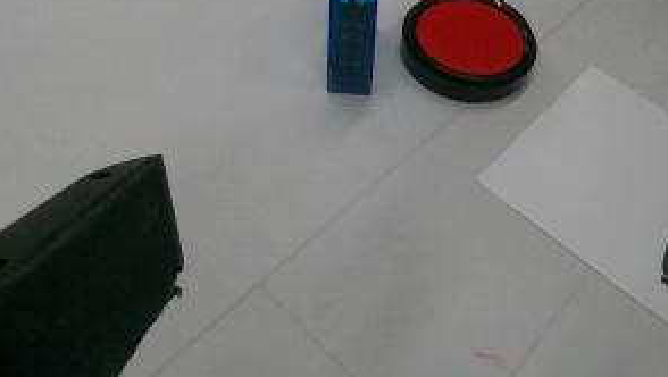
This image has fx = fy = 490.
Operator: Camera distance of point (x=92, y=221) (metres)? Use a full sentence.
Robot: Point (x=92, y=221) has a depth from the camera of 0.071 metres.
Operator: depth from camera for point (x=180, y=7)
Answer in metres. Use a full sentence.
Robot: The distance from the camera to point (x=180, y=7) is 0.270 metres.
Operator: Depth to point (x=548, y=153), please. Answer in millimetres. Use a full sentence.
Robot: Looking through the camera, point (x=548, y=153) is about 224 millimetres away.
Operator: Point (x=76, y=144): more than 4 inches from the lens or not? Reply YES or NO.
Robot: YES
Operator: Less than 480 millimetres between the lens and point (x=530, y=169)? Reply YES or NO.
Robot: YES
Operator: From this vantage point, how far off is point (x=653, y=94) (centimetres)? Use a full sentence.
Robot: The z-distance from the camera to point (x=653, y=94) is 24.5 centimetres.
